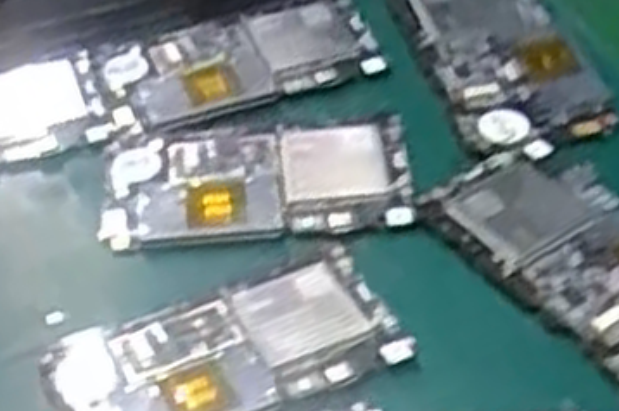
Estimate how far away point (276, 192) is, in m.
0.54
